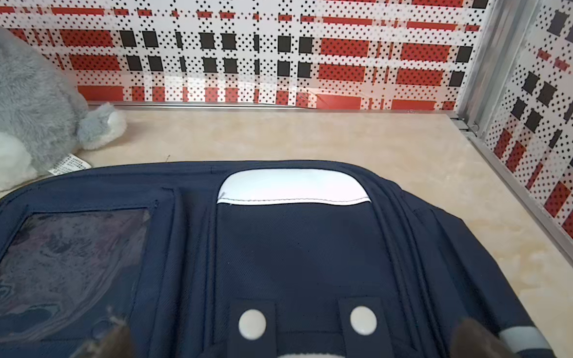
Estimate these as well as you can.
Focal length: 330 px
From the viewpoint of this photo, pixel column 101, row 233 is 8.8 inches away.
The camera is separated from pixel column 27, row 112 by 11.8 inches.
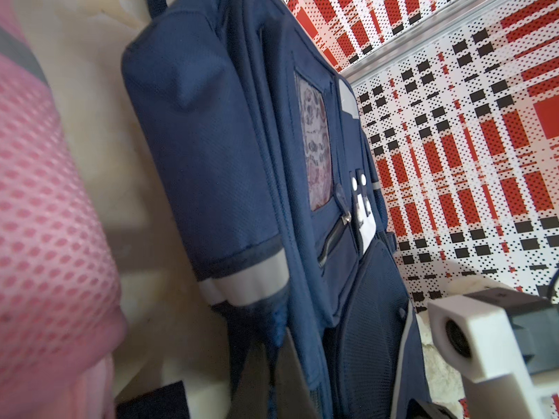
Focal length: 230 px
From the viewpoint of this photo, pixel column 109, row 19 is 4.7 inches away.
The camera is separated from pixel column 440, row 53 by 21.0 inches.
